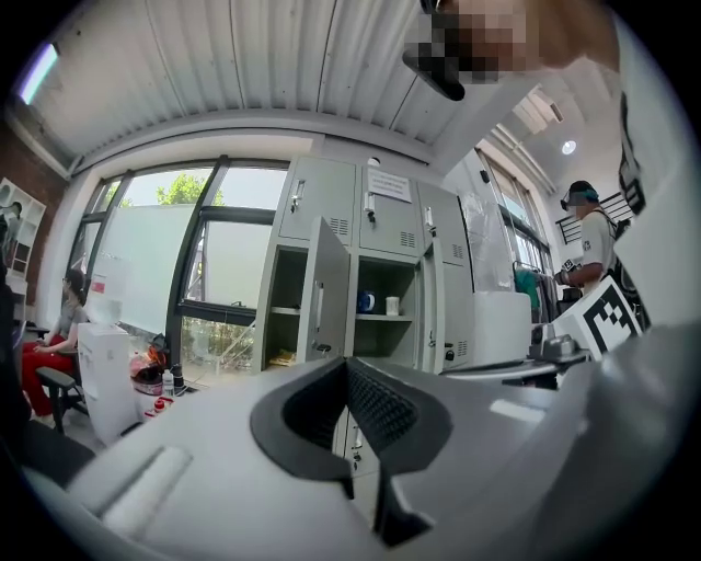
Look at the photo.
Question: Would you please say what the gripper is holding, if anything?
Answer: It doesn't appear to be holding anything

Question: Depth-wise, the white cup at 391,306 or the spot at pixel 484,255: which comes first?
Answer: the white cup at 391,306

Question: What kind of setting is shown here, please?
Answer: An indoor room with lockers and large windows

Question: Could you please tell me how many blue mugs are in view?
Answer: One

